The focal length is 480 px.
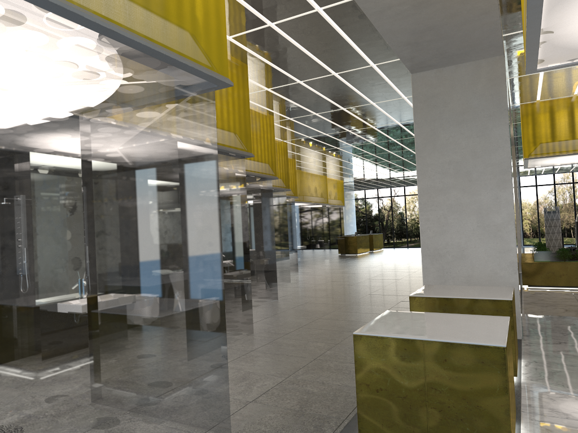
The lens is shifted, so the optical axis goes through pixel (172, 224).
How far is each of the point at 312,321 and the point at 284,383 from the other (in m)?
4.92

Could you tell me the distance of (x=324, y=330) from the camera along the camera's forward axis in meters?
10.5

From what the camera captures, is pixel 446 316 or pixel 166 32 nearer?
pixel 166 32

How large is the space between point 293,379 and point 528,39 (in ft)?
16.8

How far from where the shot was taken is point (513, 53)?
10633 mm

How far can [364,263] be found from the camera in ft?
94.9

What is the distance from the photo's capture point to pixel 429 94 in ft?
32.3

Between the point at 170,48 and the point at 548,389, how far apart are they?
6453 millimetres

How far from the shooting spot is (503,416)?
4.15m

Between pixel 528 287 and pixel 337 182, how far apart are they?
2184 cm

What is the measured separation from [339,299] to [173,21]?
12408mm

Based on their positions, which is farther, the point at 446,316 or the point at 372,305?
the point at 372,305

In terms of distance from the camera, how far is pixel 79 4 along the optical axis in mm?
3570

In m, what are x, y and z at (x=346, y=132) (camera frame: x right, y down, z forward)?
(6.75, -3.54, 18.61)

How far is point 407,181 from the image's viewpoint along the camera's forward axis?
134 ft

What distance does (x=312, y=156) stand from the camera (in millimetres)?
24489

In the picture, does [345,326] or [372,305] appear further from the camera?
[372,305]

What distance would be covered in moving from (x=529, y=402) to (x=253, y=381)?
3397 mm

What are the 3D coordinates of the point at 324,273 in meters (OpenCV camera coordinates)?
(7.46, 2.44, 23.54)

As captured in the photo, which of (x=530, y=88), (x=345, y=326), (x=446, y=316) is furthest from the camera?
(x=530, y=88)

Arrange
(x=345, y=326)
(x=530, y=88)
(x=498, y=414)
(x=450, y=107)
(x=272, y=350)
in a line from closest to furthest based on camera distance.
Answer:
(x=498, y=414)
(x=272, y=350)
(x=450, y=107)
(x=345, y=326)
(x=530, y=88)

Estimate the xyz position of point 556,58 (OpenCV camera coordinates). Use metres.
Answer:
(4.64, -1.99, 5.80)

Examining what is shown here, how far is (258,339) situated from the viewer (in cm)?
992
